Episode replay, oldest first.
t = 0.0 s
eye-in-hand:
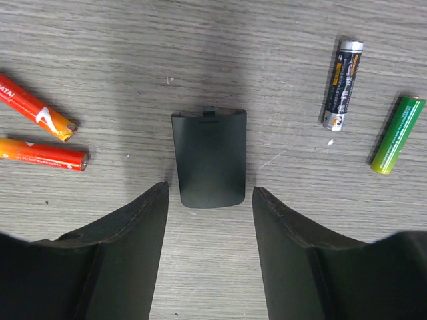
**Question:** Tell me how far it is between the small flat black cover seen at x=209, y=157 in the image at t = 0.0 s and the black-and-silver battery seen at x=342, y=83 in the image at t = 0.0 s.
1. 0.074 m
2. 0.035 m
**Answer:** 1

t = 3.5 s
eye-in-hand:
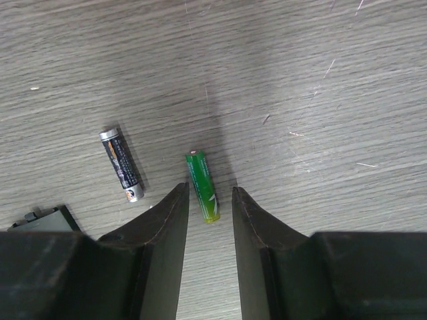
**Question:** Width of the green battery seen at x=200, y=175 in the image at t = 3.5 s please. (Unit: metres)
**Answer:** 0.011 m

